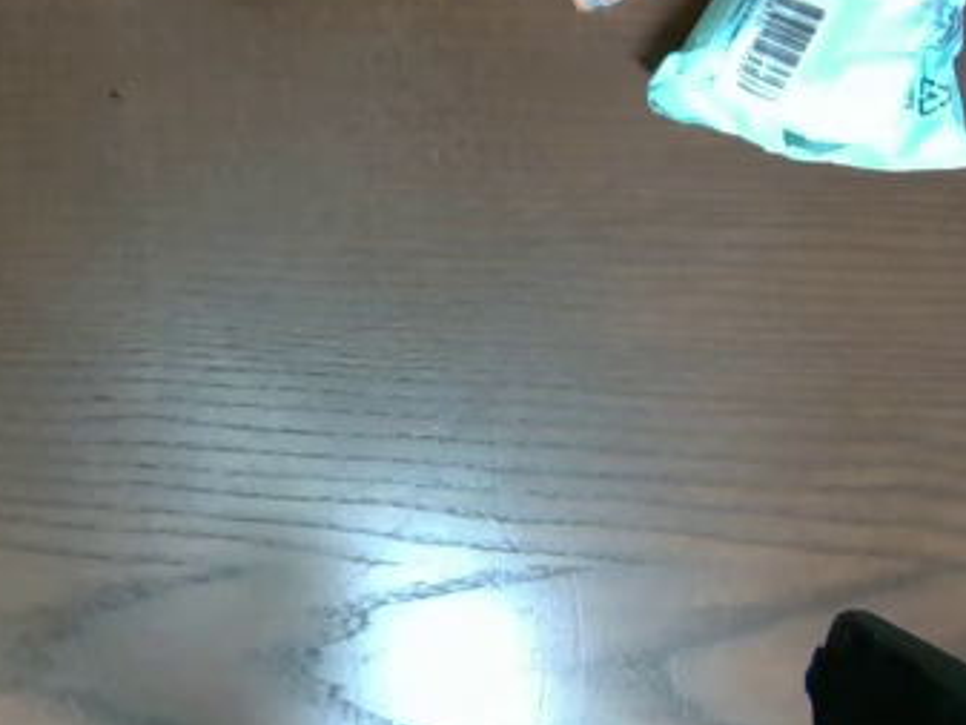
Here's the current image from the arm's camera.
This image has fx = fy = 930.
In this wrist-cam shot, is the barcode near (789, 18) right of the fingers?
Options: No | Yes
Yes

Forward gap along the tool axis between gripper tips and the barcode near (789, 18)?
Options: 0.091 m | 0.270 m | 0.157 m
0.157 m

